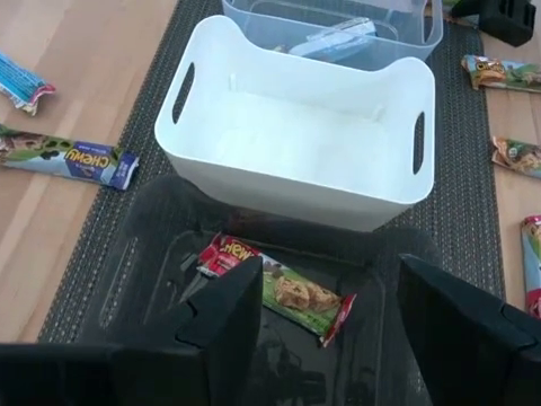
If I'm looking through this camera, how far away is pixel (200, 285)? Report lengths in cm. Return JSON. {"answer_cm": 28.8}
Which is at less depth: pixel (47, 116) or the black tray at (275, 287)? Return JSON. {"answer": "black tray at (275, 287)"}
Which one is more in the foreground, pixel (12, 169) or pixel (484, 60)? Return JSON. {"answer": "pixel (12, 169)"}
what depth is pixel (530, 291) at
Report lengths in cm. Return JSON. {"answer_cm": 29.7}
For this image, determine the depth of pixel (6, 26). Report lengths in cm. Return JSON. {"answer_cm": 38.7}
What's the spatial distance between pixel (484, 60) and the black tray at (275, 287)? Report lengths in cm. Return JSON. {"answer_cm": 34.8}
Judging from the image, how far is pixel (12, 169) from pixel (6, 26)? Report lengths in cm. Return JSON. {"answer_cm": 17.6}
